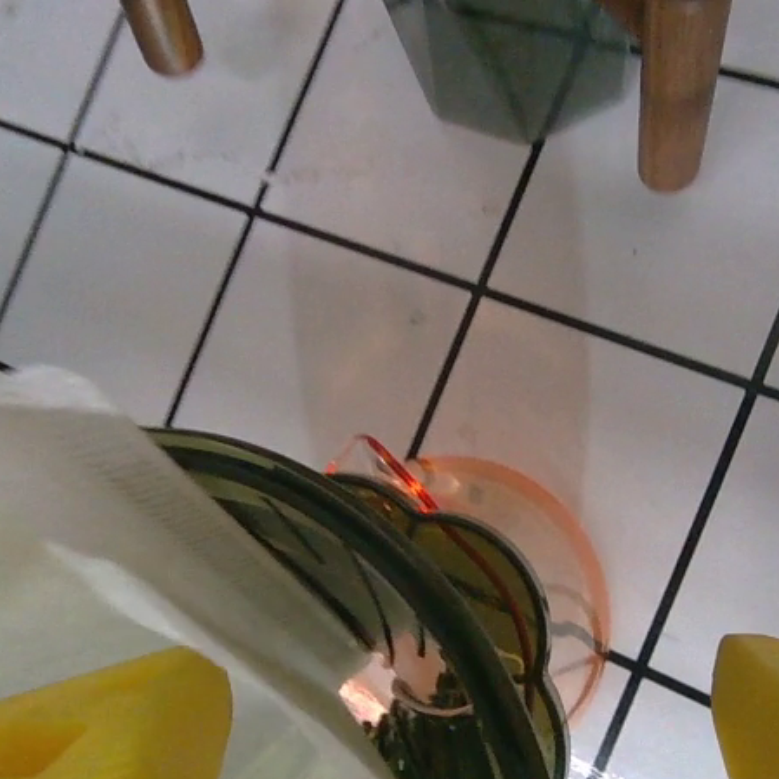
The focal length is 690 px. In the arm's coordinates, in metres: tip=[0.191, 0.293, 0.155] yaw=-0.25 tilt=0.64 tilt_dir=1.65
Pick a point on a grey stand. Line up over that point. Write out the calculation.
Grey stand: pixel (505, 61)
Going straight down, the gripper lands at: (467, 676)
Error right in the image ≈ -0.007 m, ignoring height (the point only appears right of the landing spot because of the viewpoint)
Error up in the image ≈ 0.160 m
Image right, in the arm's axes = (cos(yaw), sin(yaw)) = (cos(-0.25), sin(-0.25)) = (0.969, -0.247)
Image up, in the arm's axes = (-sin(yaw), cos(yaw)) = (0.247, 0.969)
Move = error right · image right + error up · image up = -0.007 · (0.969, -0.247) + 0.160 · (0.247, 0.969) = (0.033, 0.157) m
Target = tip + move = (0.191, 0.293) + (0.033, 0.157) = (0.224, 0.450) m
Length of the move = √(0.033² + 0.157²) = 0.160 m
Lined up to begin with (within 0.02 m)? 0.160 ≥ 0.02, so no
